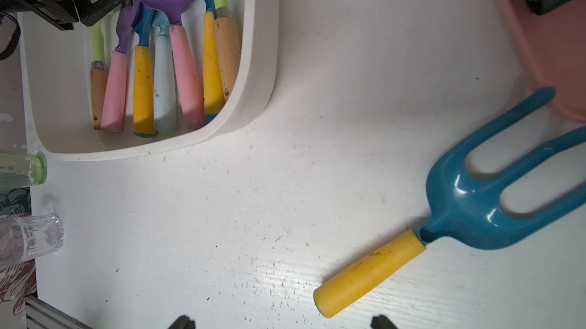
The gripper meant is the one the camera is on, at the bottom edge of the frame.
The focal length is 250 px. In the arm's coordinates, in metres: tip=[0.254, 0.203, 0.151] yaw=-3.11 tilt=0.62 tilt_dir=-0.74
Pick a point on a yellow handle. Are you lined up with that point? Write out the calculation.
Yellow handle: at (355, 282)
Where the gripper would land if it went straight down: (353, 241)
Gap right in the image: about 0.006 m
Gap up in the image: about -0.026 m
Image right, in the arm's axes = (cos(yaw), sin(yaw)) = (cos(-3.11), sin(-3.11)) = (-1.000, -0.032)
Image up, in the arm's axes = (-sin(yaw), cos(yaw)) = (0.032, -1.000)
Move = gap right * image right + gap up * image up = 0.006 * (-1.000, -0.032) + (-0.026) * (0.032, -1.000) = (-0.007, 0.026) m
Target = tip + move = (0.254, 0.203) + (-0.007, 0.026) = (0.247, 0.229) m
Distance to move = sqrt((-0.007)^2 + 0.026^2) = 0.027 m
Lined up (within 0.02 m)? 0.027 >= 0.02, so no
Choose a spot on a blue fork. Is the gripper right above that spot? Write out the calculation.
Blue fork: at (469, 218)
Where the gripper would land if it went straight down: (353, 241)
Gap right in the image: about 0.082 m
Gap up in the image: about 0.027 m
Image right, in the arm's axes = (cos(yaw), sin(yaw)) = (cos(-3.11), sin(-3.11)) = (-1.000, -0.032)
Image up, in the arm's axes = (-sin(yaw), cos(yaw)) = (0.032, -1.000)
Move = gap right * image right + gap up * image up = 0.082 * (-1.000, -0.032) + 0.027 * (0.032, -1.000) = (-0.081, -0.030) m
Target = tip + move = (0.254, 0.203) + (-0.081, -0.030) = (0.173, 0.173) m
Distance to move = sqrt((-0.081)^2 + (-0.030)^2) = 0.086 m
Lined up (within 0.02 m)? 0.086 >= 0.02, so no
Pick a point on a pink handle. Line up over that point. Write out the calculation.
Pink handle: at (116, 85)
Where the gripper would land if it went straight down: (353, 241)
Gap right in the image: about -0.308 m
Gap up in the image: about 0.165 m
Image right, in the arm's axes = (cos(yaw), sin(yaw)) = (cos(-3.11), sin(-3.11)) = (-1.000, -0.032)
Image up, in the arm's axes = (-sin(yaw), cos(yaw)) = (0.032, -1.000)
Move = gap right * image right + gap up * image up = -0.308 * (-1.000, -0.032) + 0.165 * (0.032, -1.000) = (0.313, -0.155) m
Target = tip + move = (0.254, 0.203) + (0.313, -0.155) = (0.567, 0.048) m
Distance to move = sqrt(0.313^2 + (-0.155)^2) = 0.349 m
Already lined up (within 0.02 m)? 0.349 >= 0.02, so no
